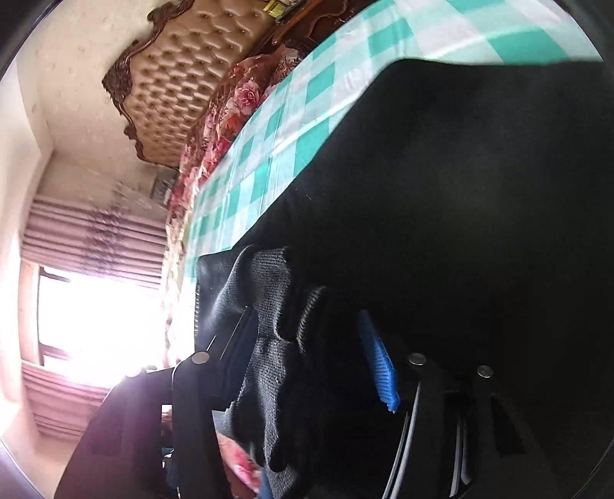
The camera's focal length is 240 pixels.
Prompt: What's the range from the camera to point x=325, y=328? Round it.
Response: 11 centimetres.

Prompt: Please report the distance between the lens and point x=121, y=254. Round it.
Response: 193 centimetres.

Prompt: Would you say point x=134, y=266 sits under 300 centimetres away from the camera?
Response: Yes.

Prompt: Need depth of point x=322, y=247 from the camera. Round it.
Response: 16 centimetres.

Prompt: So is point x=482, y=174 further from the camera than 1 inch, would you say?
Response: Yes.

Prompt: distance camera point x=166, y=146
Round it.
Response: 174 centimetres.

